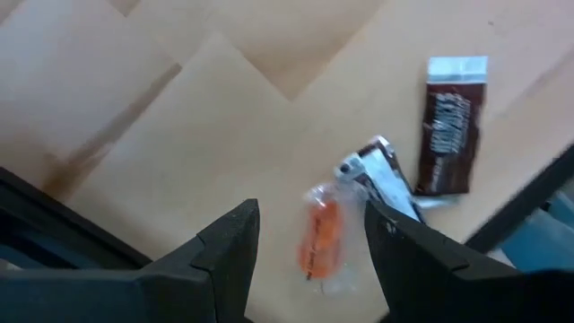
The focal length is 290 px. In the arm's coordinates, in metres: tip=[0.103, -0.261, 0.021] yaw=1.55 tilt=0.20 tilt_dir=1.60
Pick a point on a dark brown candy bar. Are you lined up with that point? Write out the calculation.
Dark brown candy bar: pixel (457, 73)
Going straight down, the gripper lands at: (295, 178)
Gap right in the image ≈ 0.077 m
Gap up in the image ≈ 0.049 m
Image right, in the arm's axes = (cos(yaw), sin(yaw)) = (cos(1.55), sin(1.55)) = (0.021, 1.000)
Image up, in the arm's axes = (-sin(yaw), cos(yaw)) = (-1.000, 0.021)
Move = gap right × image right + gap up × image up = 0.077 × (0.021, 1.000) + 0.049 × (-1.000, 0.021) = (-0.047, 0.078) m
Target = tip + move = (0.103, -0.261) + (-0.047, 0.078) = (0.056, -0.183) m
Distance to move = √((-0.047)² + 0.078²) = 0.091 m
Lined up (within 0.02 m)? 0.091 ≥ 0.02, so no
